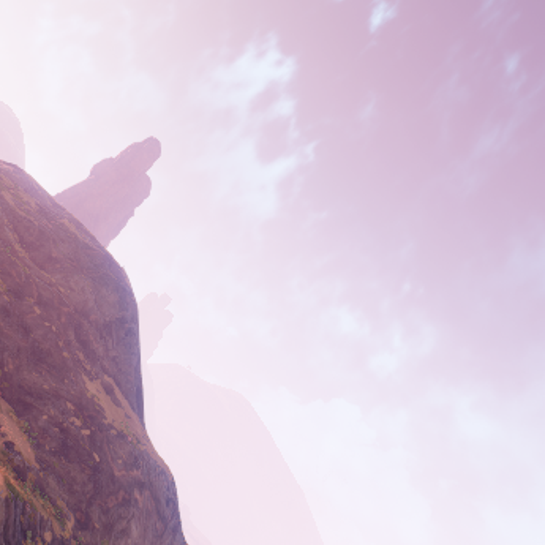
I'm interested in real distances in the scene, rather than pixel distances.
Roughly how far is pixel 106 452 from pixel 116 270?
2830cm

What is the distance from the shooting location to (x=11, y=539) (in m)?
22.9

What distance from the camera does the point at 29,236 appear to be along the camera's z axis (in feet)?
152

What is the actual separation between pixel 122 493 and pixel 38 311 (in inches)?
575

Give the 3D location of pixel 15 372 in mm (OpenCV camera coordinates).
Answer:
(-17435, 6601, 33082)

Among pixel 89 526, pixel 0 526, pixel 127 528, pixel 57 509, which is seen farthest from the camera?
pixel 127 528

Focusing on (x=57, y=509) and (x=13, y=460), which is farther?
(x=57, y=509)

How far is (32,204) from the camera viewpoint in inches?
2123

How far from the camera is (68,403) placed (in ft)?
119

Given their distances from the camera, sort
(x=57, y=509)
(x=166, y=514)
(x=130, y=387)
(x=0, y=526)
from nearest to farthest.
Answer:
(x=0, y=526) → (x=57, y=509) → (x=166, y=514) → (x=130, y=387)

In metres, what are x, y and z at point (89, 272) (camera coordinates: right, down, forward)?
(-20.14, -0.05, 53.01)

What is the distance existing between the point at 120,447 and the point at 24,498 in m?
13.7

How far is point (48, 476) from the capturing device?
29.8 m

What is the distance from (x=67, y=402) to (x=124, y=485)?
266 inches

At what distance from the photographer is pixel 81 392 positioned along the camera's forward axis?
126 ft

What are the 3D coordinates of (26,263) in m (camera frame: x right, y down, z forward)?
(-21.86, -0.77, 42.02)

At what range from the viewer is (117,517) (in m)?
34.3

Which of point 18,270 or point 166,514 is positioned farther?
point 166,514

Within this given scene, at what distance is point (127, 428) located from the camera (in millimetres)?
41117

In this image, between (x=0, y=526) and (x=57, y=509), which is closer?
(x=0, y=526)

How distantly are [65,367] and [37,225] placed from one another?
1785 cm

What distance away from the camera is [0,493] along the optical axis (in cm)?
2266

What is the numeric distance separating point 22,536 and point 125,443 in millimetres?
15449
